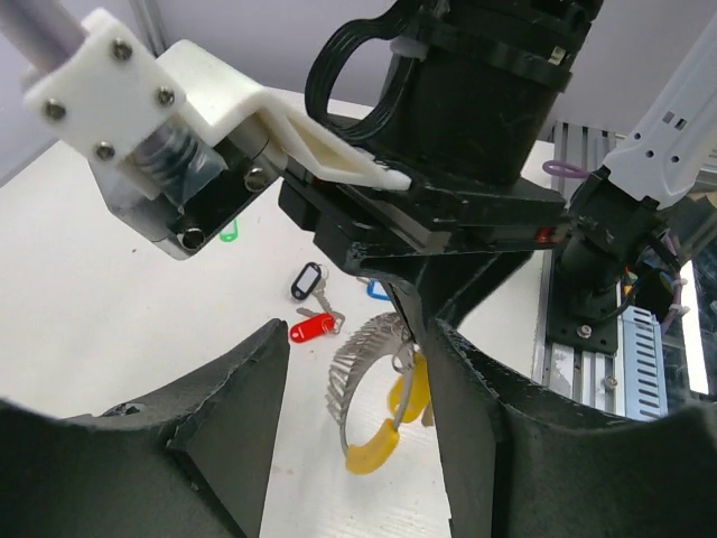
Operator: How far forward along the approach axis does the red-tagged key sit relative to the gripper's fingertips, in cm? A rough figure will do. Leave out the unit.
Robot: 16
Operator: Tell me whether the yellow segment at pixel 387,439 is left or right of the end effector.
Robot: right
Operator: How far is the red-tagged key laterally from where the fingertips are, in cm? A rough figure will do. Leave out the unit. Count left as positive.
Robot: 6
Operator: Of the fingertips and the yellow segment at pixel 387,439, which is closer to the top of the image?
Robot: the fingertips
